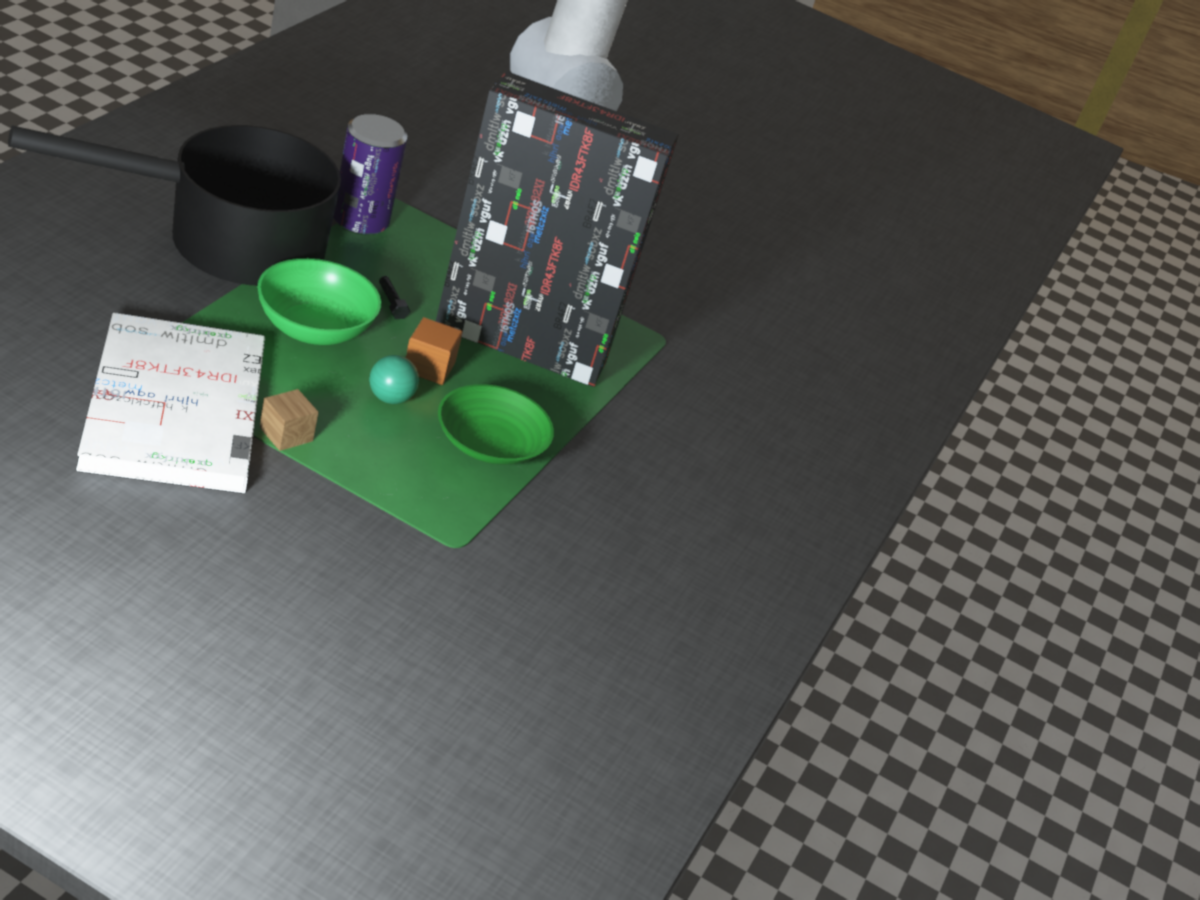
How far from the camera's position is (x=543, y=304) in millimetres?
1722

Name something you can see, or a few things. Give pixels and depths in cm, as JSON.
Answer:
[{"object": "bolt", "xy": [395, 301], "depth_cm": 176.1}, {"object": "can", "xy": [369, 174], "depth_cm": 182.2}]

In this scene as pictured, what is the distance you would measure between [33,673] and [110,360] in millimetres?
380

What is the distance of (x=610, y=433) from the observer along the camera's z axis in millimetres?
1713

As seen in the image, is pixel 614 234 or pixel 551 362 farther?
pixel 551 362

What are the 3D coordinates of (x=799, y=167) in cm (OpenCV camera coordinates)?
(27.5, -38.9, 228.1)

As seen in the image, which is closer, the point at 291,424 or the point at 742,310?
the point at 291,424

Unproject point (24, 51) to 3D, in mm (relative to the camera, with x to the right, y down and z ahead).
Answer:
(-1318, -913, 3795)

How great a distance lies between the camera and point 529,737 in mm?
1370

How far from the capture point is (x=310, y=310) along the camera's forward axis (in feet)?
5.69

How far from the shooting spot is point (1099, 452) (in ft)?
11.95

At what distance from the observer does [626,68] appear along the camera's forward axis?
2382 millimetres

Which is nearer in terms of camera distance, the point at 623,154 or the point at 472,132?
the point at 623,154

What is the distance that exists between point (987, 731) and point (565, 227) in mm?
1570

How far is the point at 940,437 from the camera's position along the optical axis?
6.106 feet

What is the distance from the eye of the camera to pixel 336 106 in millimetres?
2089

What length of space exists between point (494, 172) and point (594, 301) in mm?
167

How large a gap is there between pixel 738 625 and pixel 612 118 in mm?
507
